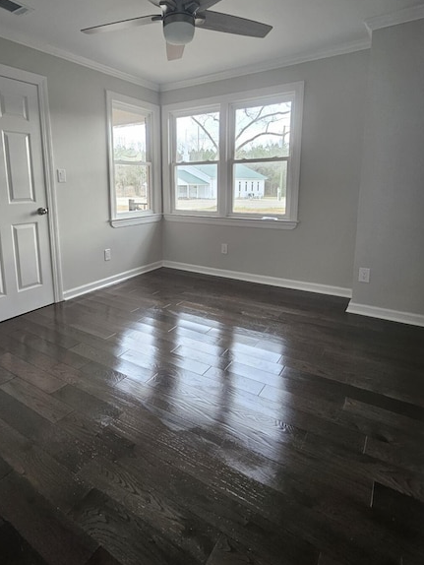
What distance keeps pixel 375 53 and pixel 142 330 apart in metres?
2.99

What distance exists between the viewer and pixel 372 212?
2947 millimetres

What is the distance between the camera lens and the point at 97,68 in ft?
10.4

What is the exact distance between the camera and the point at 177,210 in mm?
4469

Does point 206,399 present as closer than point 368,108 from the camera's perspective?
Yes

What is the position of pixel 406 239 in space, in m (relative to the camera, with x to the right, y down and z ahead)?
(1.59, -0.39, 2.88)

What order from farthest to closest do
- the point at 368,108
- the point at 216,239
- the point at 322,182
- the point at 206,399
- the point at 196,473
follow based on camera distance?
the point at 216,239, the point at 322,182, the point at 368,108, the point at 206,399, the point at 196,473

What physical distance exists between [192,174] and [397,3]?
2.60m

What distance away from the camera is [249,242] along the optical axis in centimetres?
406

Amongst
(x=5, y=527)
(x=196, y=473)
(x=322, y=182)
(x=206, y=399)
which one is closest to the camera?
(x=5, y=527)

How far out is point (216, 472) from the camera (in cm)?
158

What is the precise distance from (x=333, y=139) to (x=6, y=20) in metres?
3.09

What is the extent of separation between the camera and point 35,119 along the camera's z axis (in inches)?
108

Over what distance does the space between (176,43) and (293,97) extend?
1867mm

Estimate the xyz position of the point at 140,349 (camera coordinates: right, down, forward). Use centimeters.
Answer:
(-54, 46, 252)

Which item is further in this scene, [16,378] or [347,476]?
[16,378]

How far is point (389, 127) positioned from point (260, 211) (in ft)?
5.13

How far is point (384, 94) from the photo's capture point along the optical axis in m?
2.64

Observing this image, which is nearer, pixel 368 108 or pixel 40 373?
pixel 40 373

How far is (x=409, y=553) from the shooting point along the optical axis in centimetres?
133

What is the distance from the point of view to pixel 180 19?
1.75 m

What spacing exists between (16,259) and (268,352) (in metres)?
2.31

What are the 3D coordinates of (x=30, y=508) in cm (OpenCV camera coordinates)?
(-70, 84, 138)
